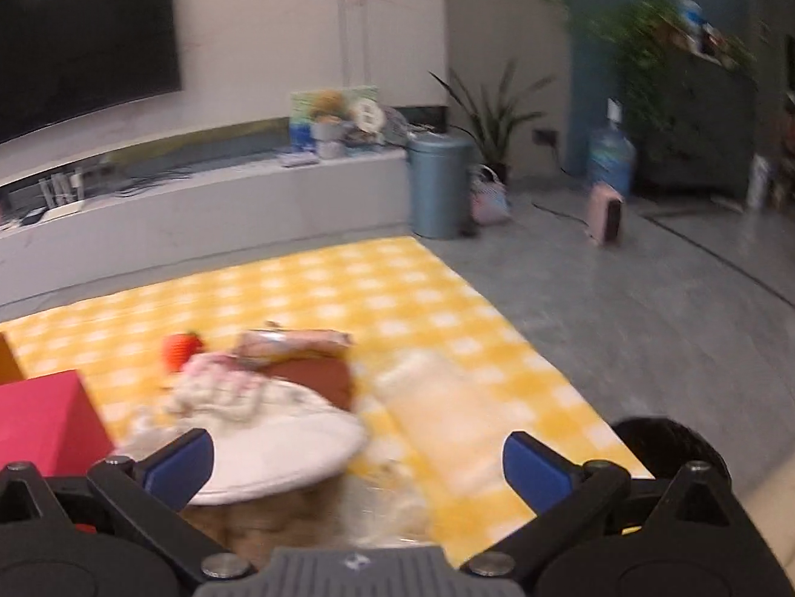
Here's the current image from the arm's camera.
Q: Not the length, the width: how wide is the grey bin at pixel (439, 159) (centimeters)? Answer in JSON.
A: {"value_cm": 22.7}
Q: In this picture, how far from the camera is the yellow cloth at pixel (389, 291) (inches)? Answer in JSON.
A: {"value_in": 21.9}
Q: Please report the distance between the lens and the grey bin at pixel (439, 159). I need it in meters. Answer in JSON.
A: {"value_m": 1.558}
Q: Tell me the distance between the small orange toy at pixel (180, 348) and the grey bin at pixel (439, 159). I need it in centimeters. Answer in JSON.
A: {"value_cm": 137.7}
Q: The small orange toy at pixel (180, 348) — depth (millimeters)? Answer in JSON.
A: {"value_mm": 424}
